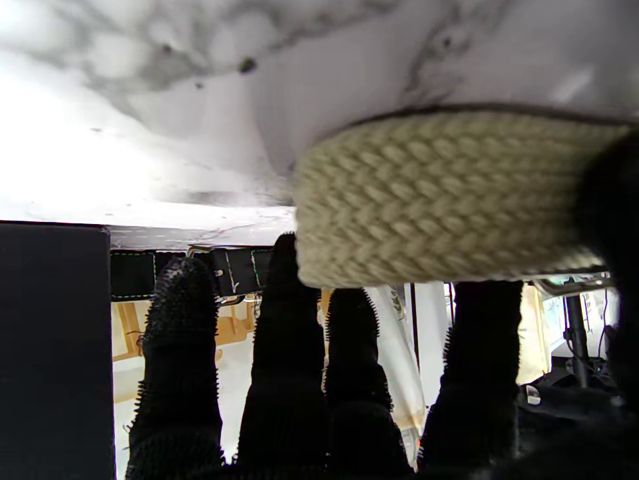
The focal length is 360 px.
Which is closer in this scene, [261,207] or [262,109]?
[262,109]

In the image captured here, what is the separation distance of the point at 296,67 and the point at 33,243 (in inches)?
5.33

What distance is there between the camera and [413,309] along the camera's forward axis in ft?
4.959

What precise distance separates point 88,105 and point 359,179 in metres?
0.049

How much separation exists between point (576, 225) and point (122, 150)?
0.327ft

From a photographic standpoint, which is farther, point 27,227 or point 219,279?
point 219,279

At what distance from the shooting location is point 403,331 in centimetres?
142.4

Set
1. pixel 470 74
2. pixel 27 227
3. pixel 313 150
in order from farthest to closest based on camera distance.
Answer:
pixel 27 227 → pixel 313 150 → pixel 470 74

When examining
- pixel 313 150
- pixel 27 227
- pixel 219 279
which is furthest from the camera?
pixel 219 279

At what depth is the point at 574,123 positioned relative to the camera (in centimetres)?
7.3

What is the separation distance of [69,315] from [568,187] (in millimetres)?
170

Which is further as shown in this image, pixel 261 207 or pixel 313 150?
pixel 261 207

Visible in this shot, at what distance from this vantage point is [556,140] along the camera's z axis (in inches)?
2.71

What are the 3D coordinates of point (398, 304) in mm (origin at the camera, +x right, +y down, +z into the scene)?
(323, 262, 1454)

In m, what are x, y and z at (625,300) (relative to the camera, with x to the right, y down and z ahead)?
(0.051, 0.010, 0.056)

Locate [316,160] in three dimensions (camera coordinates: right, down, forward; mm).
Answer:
(0, -18, 81)

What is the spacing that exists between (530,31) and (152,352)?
11.0 cm

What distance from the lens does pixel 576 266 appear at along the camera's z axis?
7.1 cm

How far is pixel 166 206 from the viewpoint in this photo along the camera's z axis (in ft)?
0.453

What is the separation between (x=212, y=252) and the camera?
252 millimetres

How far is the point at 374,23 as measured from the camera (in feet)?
0.159

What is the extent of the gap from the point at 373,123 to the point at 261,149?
0.030 metres

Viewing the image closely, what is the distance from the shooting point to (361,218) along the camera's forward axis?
0.073 m
